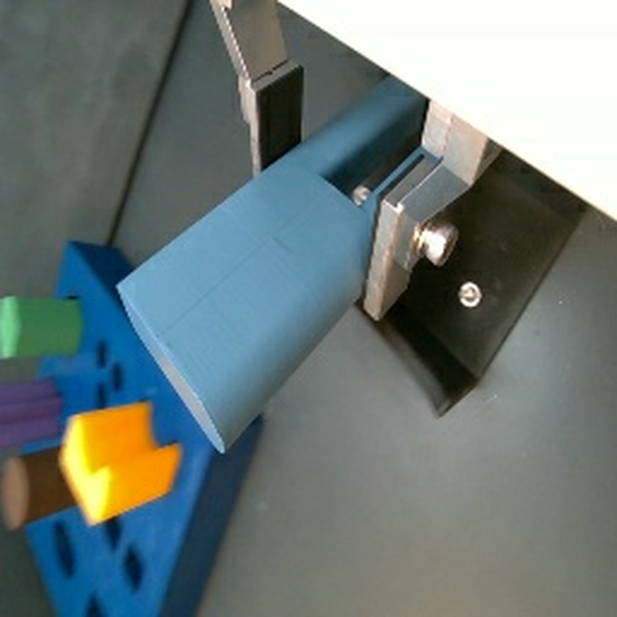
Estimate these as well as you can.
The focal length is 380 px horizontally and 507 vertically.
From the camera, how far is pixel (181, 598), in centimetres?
Around 29.0 cm.
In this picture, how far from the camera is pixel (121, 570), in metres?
Roughly 0.295 m from the viewpoint.
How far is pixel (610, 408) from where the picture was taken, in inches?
I'd estimate 6.8 in.
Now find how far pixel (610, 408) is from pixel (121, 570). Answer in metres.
Around 0.332 m.
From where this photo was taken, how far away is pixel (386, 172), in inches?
Estimated at 8.9 in.
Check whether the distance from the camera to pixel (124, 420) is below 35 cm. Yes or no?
yes
